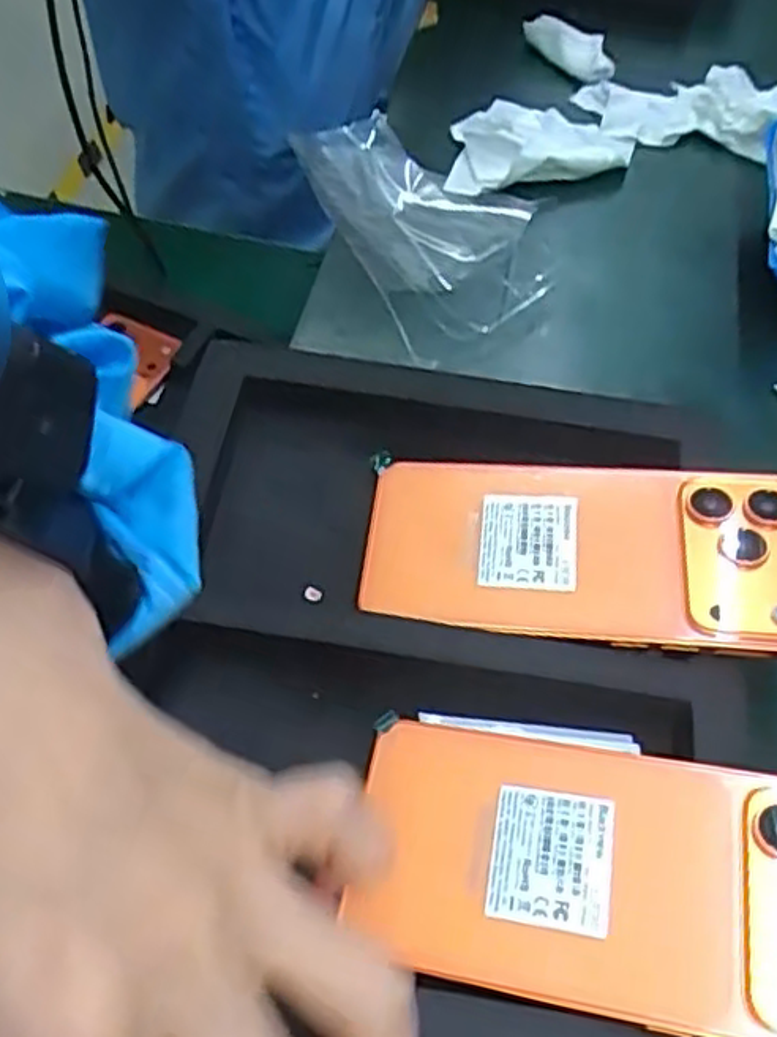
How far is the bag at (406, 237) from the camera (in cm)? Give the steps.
Endpoints: (375, 110), (492, 349)
Physical size: about 14.3 cm
Size in the image = sqrt((492 - 375)^2 + (349 - 110)^2) = 266 px
Focal length: about 900 px
Distance from the camera = focal length * physical size / size in the image = 900 * 14.3 / 266 = 48.4 cm
